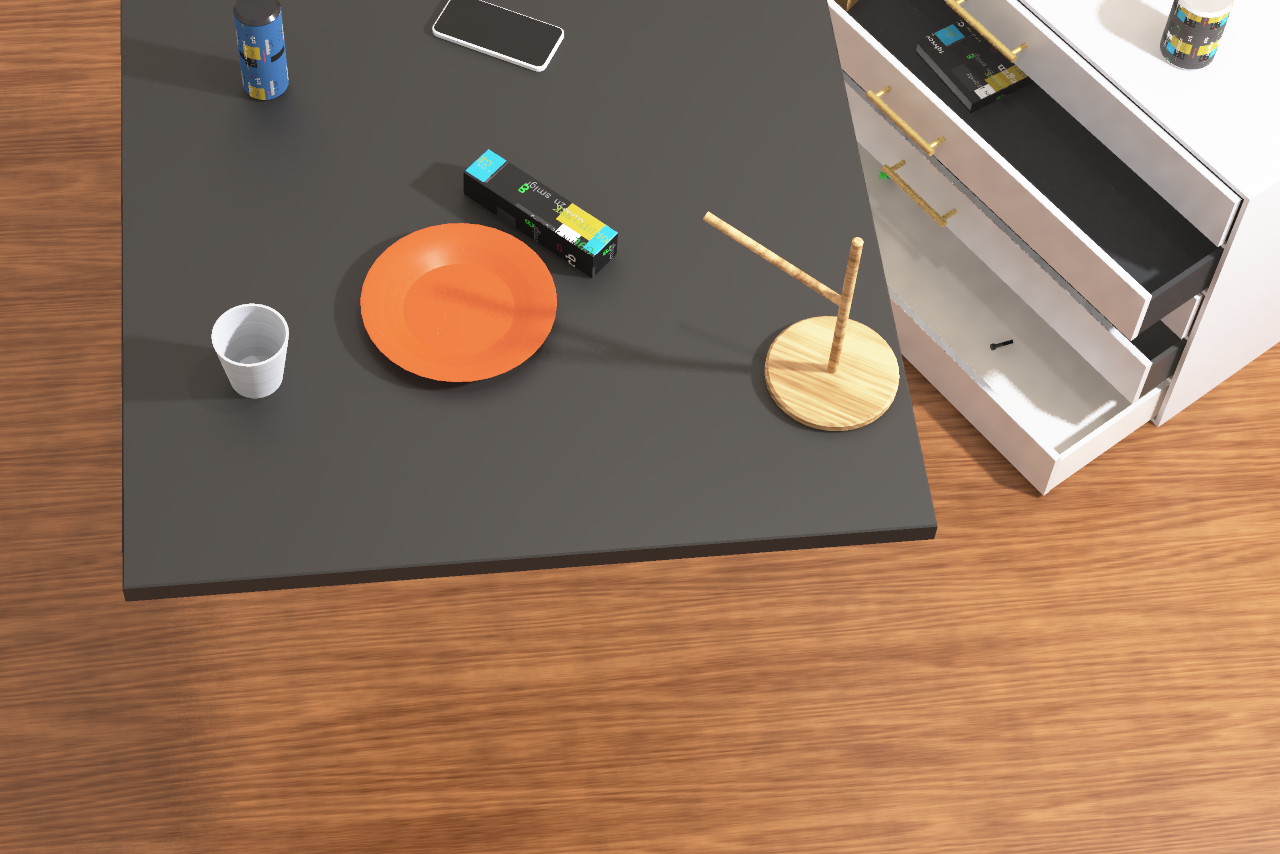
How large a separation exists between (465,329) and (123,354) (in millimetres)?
367

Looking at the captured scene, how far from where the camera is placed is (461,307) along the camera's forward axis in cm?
271.3

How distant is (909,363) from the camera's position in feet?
12.010

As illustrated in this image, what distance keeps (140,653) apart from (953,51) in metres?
1.414

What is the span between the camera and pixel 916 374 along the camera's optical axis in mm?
3650

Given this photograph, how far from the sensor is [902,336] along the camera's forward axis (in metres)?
3.628

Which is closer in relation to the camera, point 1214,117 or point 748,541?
point 748,541

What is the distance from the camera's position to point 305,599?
339.7 cm

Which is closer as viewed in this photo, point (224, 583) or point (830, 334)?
point (224, 583)

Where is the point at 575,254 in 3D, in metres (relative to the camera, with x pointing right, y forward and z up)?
(-0.071, 2.735, 0.190)

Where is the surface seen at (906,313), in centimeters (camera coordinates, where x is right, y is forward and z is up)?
(38.5, 358.3, 16.4)

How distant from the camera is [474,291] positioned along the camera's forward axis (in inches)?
107.30

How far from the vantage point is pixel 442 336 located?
269.0cm

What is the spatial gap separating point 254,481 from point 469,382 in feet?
0.837

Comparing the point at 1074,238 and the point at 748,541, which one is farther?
the point at 1074,238

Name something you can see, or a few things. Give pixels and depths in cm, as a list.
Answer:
- phone [499,33]: 292.7 cm
- box [540,213]: 274.3 cm

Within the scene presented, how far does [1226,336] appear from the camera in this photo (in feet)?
11.557

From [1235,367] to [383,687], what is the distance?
1341mm
